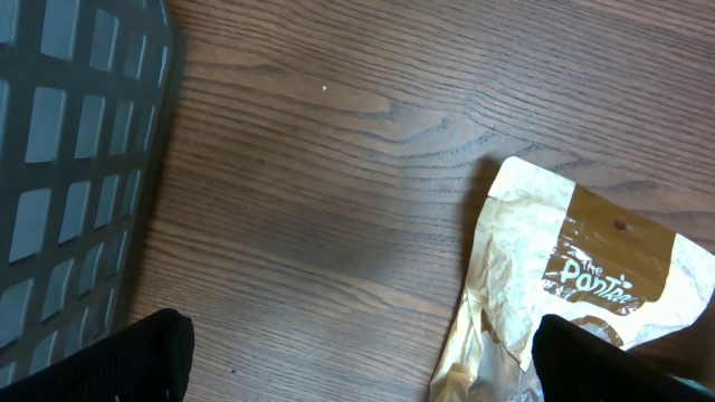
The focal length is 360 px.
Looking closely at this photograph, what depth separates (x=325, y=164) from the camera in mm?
247

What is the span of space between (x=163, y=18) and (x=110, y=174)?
0.091 meters

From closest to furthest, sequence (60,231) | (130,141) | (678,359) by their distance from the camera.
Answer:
(60,231) → (130,141) → (678,359)

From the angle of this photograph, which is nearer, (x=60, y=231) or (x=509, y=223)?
(x=60, y=231)

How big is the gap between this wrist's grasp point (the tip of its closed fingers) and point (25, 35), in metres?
0.136

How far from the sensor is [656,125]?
238mm

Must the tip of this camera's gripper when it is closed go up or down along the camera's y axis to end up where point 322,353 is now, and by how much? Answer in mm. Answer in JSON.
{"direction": "down", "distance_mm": 78}

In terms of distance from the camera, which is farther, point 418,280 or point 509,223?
point 418,280

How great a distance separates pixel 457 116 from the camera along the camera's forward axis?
24.0 centimetres

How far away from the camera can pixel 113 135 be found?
0.593ft

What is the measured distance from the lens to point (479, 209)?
248mm

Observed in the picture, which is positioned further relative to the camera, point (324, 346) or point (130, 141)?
point (324, 346)

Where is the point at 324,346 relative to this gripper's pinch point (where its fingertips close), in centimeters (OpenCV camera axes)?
(-2.4, 7.3, 17.1)

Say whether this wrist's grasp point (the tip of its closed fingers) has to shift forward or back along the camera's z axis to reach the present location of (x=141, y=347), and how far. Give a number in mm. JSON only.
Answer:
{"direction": "back", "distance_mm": 17}

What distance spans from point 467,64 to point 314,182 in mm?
128

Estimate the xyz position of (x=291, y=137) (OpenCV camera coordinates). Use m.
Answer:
(-0.046, -0.043, 0.245)

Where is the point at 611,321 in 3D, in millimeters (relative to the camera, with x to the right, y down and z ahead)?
(151, 71, 214)

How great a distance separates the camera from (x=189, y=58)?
9.43 inches

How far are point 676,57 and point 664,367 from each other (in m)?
0.216

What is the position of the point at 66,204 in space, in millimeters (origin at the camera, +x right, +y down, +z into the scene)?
(-128, 1, 157)

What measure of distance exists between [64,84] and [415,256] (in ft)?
0.684

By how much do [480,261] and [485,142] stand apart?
8.0 centimetres

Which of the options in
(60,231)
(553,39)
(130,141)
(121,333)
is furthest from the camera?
(553,39)

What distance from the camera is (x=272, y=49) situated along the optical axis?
0.237 meters

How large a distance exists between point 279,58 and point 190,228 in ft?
0.434

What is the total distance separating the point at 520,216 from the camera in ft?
0.683

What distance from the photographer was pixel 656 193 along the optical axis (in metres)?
0.244
